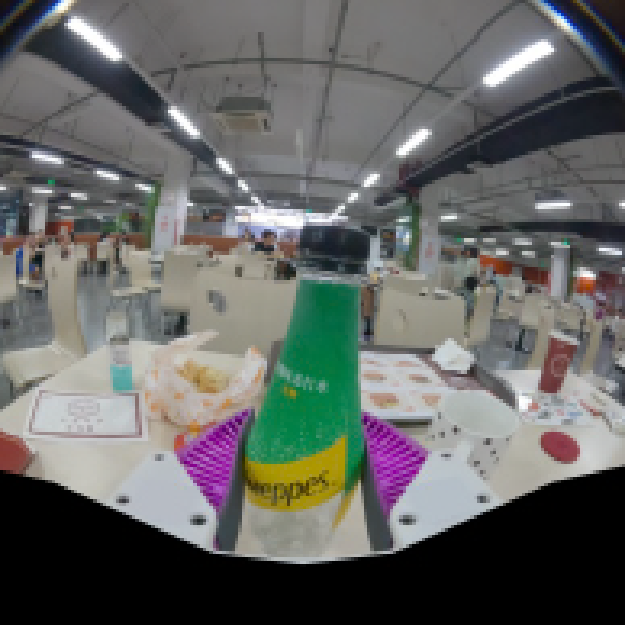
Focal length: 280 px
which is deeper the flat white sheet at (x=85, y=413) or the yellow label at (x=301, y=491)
It's the flat white sheet.
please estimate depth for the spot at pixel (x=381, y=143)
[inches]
Estimated at 191.2 in.
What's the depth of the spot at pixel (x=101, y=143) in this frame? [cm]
It's roughly 406.9 cm from the lens.
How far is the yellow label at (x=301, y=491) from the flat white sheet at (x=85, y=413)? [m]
About 0.306 m, straight-line.
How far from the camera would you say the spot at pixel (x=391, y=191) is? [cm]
The depth is 685.1 cm.
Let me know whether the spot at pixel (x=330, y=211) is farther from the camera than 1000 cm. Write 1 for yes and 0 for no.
0
